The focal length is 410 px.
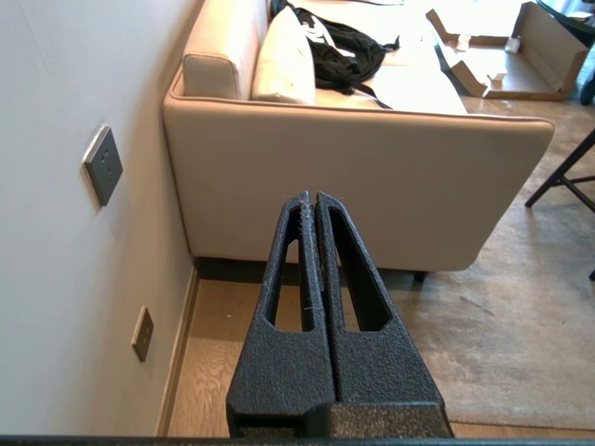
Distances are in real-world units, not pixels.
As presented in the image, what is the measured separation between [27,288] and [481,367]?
1.206 metres

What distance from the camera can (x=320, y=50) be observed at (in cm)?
140.1

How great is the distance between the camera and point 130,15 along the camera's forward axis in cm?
65.0

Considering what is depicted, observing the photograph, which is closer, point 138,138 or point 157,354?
point 138,138

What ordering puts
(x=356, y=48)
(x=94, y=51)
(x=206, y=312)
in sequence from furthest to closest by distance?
1. (x=356, y=48)
2. (x=206, y=312)
3. (x=94, y=51)

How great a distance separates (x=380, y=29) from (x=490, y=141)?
3.830ft

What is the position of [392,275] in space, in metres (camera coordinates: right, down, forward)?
(0.321, 0.181, 1.420)

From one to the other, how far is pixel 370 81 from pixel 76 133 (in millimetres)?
1165

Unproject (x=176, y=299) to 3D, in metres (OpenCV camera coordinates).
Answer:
(-0.334, 0.211, 1.105)

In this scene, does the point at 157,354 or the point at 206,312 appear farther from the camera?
the point at 206,312

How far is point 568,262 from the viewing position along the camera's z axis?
151.6 cm

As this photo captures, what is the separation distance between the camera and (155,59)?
2.606 ft

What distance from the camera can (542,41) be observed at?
8.016 ft

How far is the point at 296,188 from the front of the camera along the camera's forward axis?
1005mm

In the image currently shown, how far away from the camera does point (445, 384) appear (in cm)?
117.9

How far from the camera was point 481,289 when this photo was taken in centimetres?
140.8

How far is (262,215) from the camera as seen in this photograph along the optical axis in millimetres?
1082

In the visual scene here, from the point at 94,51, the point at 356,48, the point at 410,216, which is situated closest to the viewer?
the point at 94,51

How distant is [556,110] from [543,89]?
17.0 cm

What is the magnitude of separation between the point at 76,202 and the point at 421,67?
143.5cm

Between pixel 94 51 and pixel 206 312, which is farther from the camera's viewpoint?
pixel 206 312

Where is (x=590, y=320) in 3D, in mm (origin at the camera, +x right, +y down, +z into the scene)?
(945, 316, 1362)

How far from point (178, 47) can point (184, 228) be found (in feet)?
1.549
